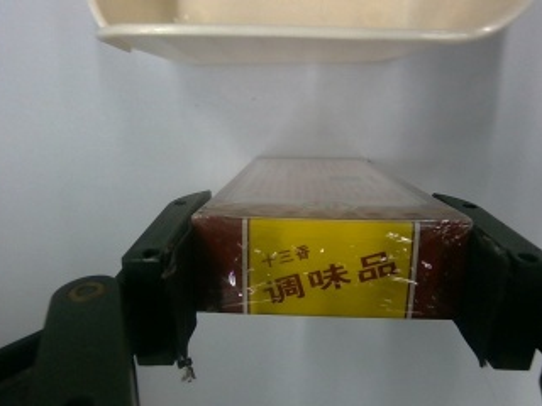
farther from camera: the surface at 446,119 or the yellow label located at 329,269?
The surface at 446,119.
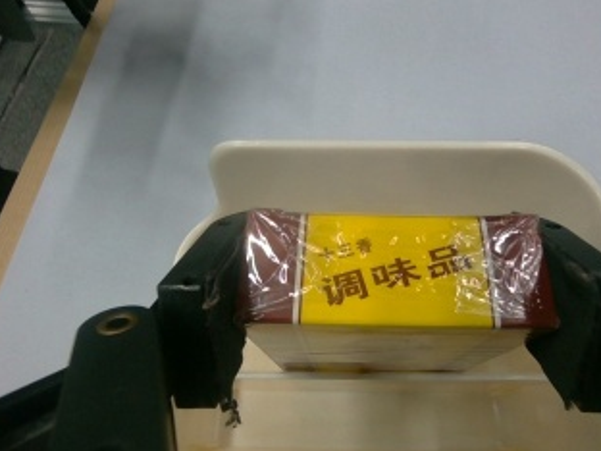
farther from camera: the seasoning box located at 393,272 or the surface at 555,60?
The surface at 555,60.
